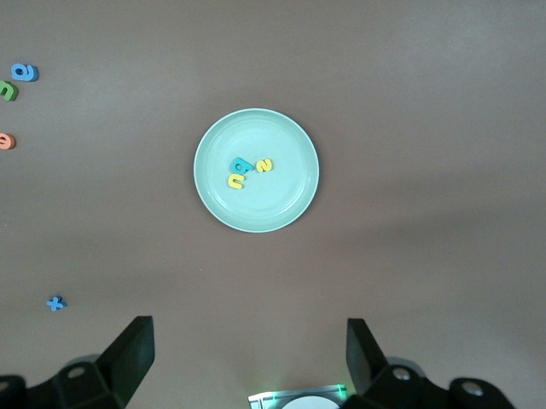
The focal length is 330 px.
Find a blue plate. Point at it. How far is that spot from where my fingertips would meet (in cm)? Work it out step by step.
Where the fingertips would meet: pixel (253, 325), depth ≈ 16.4 cm
Blue plate: pixel (274, 198), depth ≈ 55.4 cm
Forward = object depth − fingertip depth = 55.4 − 16.4 = 39.0 cm
Right of the fingertips ≈ 0.9 cm
Down from the fingertips ≈ -7.3 cm
Straight-line distance = √(forward² + right² + down²) = √(39.0² + 0.9² + (-7.3)²) = 39.7 cm
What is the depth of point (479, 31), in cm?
49.4
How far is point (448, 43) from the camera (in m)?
0.498
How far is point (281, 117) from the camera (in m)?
0.505
